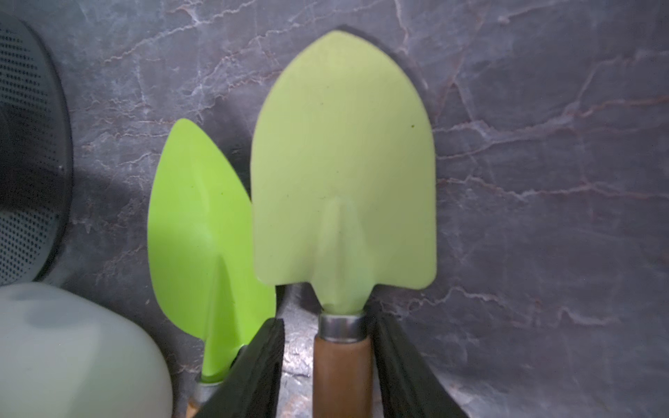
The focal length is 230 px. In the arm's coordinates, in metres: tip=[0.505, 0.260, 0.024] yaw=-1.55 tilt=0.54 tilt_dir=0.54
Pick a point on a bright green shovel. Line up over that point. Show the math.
Bright green shovel: at (342, 153)
Where the gripper would land: (330, 335)
Gap right in the picture ≈ 0.002 m
Gap up in the picture ≈ 0.070 m
Picture right, in the arm's axes = (cos(yaw), sin(yaw)) = (cos(-1.55), sin(-1.55)) = (0.021, -1.000)
Picture up, in the arm's axes = (-sin(yaw), cos(yaw)) = (1.000, 0.021)
Move = gap right × picture right + gap up × picture up = 0.002 × (0.021, -1.000) + 0.070 × (1.000, 0.021) = (0.070, -0.001) m
Goal = tip + move = (0.505, 0.260) + (0.070, -0.001) = (0.575, 0.259) m
Distance to move = √(0.070² + (-0.001)²) = 0.070 m
Lined up already (within 0.02 m)? 0.070 ≥ 0.02, so no
